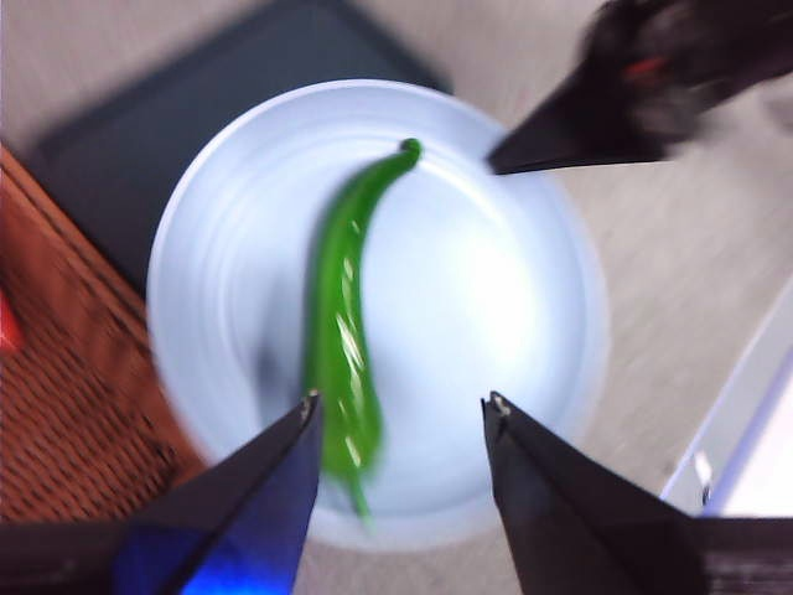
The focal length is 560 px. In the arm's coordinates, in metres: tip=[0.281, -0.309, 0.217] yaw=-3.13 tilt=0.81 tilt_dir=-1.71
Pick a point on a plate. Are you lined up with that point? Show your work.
Plate: at (483, 296)
Spot straight below the gripper: (352, 500)
Gap right in the image: about 0.069 m
Gap up in the image: about 0.107 m
Image right, in the arm's axes = (cos(yaw), sin(yaw)) = (cos(-3.13), sin(-3.13)) = (-1.000, -0.012)
Image up, in the arm's axes = (-sin(yaw), cos(yaw)) = (0.012, -1.000)
Move = gap right * image right + gap up * image up = 0.069 * (-1.000, -0.012) + 0.107 * (0.012, -1.000) = (-0.068, -0.108) m
New position = tip + move = (0.281, -0.309) + (-0.068, -0.108) = (0.213, -0.417) m
Distance to move = sqrt((-0.068)^2 + (-0.108)^2) = 0.128 m
Lined up (within 0.02 m)? 0.128 >= 0.02, so no
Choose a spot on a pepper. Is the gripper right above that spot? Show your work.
Pepper: at (345, 391)
Spot straight below the gripper: (352, 500)
Gap right in the image: about -0.010 m
Gap up in the image: about 0.037 m
Image right, in the arm's axes = (cos(yaw), sin(yaw)) = (cos(-3.13), sin(-3.13)) = (-1.000, -0.012)
Image up, in the arm's axes = (-sin(yaw), cos(yaw)) = (0.012, -1.000)
Move = gap right * image right + gap up * image up = -0.010 * (-1.000, -0.012) + 0.037 * (0.012, -1.000) = (0.010, -0.037) m
New position = tip + move = (0.281, -0.309) + (0.010, -0.037) = (0.291, -0.346) m
Distance to move = sqrt(0.010^2 + (-0.037)^2) = 0.038 m
Lined up (within 0.02 m)? 0.038 >= 0.02, so no
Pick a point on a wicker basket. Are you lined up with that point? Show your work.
Wicker basket: at (94, 445)
Spot straight below the gripper: (352, 500)
Gap right in the image: about -0.135 m
Gap up in the image: about 0.027 m
Image right, in the arm's axes = (cos(yaw), sin(yaw)) = (cos(-3.13), sin(-3.13)) = (-1.000, -0.012)
Image up, in the arm's axes = (-sin(yaw), cos(yaw)) = (0.012, -1.000)
Move = gap right * image right + gap up * image up = -0.135 * (-1.000, -0.012) + 0.027 * (0.012, -1.000) = (0.135, -0.025) m
New position = tip + move = (0.281, -0.309) + (0.135, -0.025) = (0.416, -0.334) m
Distance to move = sqrt(0.135^2 + (-0.025)^2) = 0.137 m
Lined up (within 0.02 m)? 0.137 >= 0.02, so no
